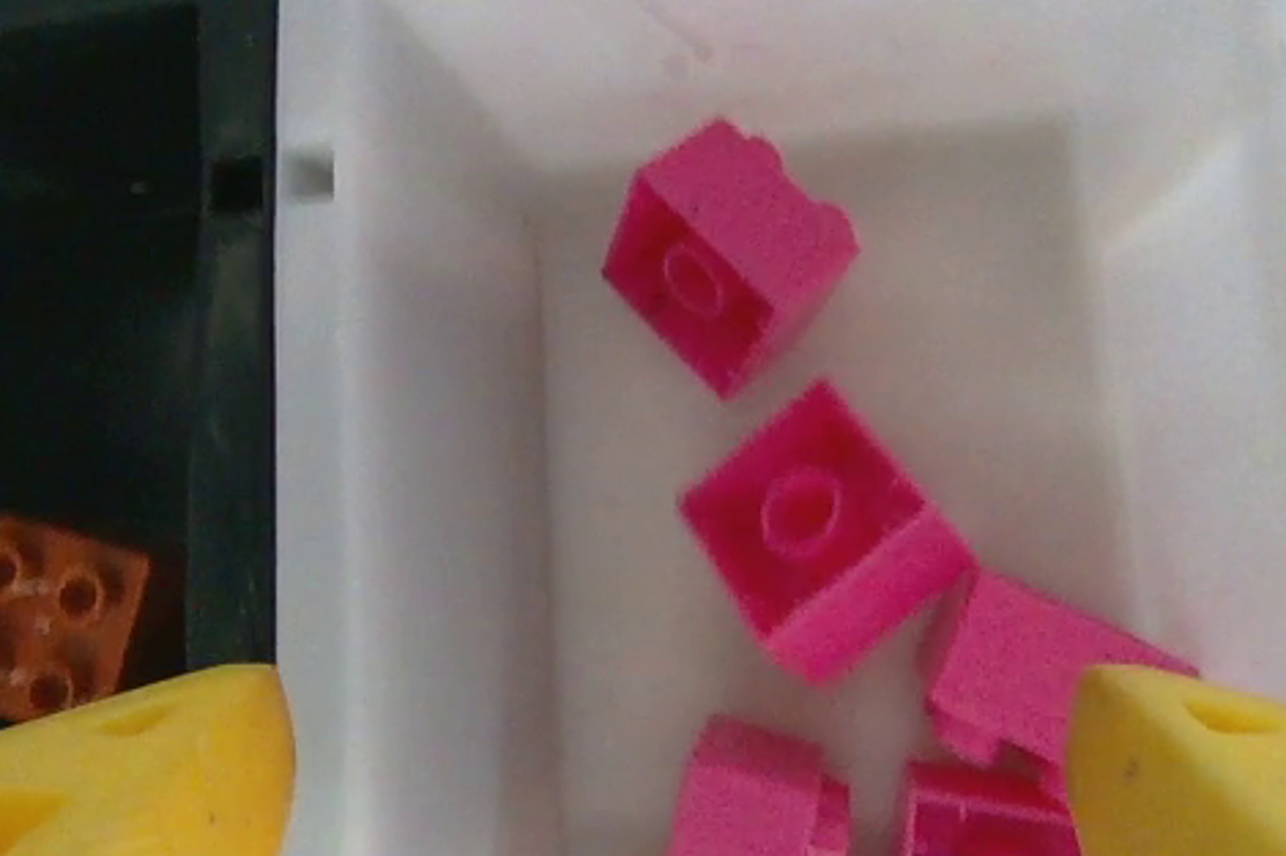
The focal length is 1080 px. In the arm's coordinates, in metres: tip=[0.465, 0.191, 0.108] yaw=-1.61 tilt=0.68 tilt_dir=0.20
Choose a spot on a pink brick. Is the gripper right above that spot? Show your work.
Pink brick: pixel (723, 255)
Where the gripper would land: (756, 652)
Offset right in the picture: about -0.003 m
Offset up in the picture: about 0.057 m
Picture right, in the arm's axes = (cos(yaw), sin(yaw)) = (cos(-1.61), sin(-1.61)) = (-0.039, -0.999)
Picture up, in the arm's axes = (-sin(yaw), cos(yaw)) = (0.999, -0.039)
Move = offset right * picture right + offset up * picture up = -0.003 * (-0.039, -0.999) + 0.057 * (0.999, -0.039) = (0.057, 0.001) m
Goal = tip + move = (0.465, 0.191) + (0.057, 0.001) = (0.522, 0.192) m
Length of the move = sqrt(0.057^2 + 0.001^2) = 0.057 m
Lined up (within 0.02 m)? 0.057 >= 0.02, so no
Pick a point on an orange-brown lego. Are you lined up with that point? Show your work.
Orange-brown lego: pixel (45, 644)
Where the gripper would land: (756, 652)
Offset right in the picture: about -0.122 m
Offset up in the picture: about -0.002 m
Picture right, in the arm's axes = (cos(yaw), sin(yaw)) = (cos(-1.61), sin(-1.61)) = (-0.039, -0.999)
Picture up, in the arm's axes = (-sin(yaw), cos(yaw)) = (0.999, -0.039)
Move = offset right * picture right + offset up * picture up = -0.122 * (-0.039, -0.999) + (-0.002) * (0.999, -0.039) = (0.003, 0.122) m
Goal = tip + move = (0.465, 0.191) + (0.003, 0.122) = (0.468, 0.313) m
Length of the move = sqrt(0.003^2 + 0.122^2) = 0.122 m
Lined up (within 0.02 m)? 0.122 >= 0.02, so no
